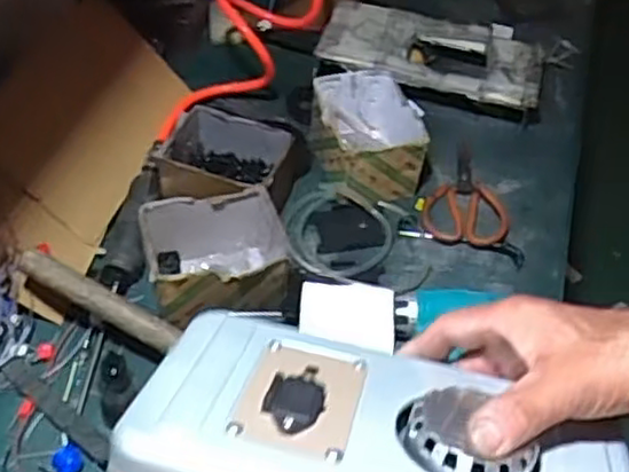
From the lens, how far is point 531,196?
1.007 meters

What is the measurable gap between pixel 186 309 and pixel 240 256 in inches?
4.76

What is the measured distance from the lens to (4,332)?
0.795 metres

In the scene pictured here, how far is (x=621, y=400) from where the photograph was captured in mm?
383

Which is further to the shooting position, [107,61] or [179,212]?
[107,61]

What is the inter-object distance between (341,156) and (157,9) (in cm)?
41.7

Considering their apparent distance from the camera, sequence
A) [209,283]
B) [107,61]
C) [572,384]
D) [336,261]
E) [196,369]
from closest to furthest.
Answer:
[572,384], [196,369], [209,283], [336,261], [107,61]

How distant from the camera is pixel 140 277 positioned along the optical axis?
84.4cm

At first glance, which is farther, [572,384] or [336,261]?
[336,261]

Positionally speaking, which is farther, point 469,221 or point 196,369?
point 469,221

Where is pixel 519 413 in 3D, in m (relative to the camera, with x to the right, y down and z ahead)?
(0.099, 0.085, 0.372)

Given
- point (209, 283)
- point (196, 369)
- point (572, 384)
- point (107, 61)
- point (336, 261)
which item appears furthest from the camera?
point (107, 61)

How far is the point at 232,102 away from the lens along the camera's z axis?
1067 millimetres

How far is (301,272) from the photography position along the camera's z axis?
2.901ft

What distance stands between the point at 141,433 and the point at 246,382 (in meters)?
0.065

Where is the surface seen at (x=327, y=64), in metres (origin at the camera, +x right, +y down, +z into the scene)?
(0.017, -0.234, 1.055)

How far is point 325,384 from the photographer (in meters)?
0.419

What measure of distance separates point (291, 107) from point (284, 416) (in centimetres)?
73.5

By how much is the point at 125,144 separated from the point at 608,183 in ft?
4.658

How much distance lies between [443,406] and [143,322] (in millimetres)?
420

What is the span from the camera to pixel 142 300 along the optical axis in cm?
84.7

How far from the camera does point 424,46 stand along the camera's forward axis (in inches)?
45.25

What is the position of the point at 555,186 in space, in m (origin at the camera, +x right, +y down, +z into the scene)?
(0.316, -0.065, 1.010)
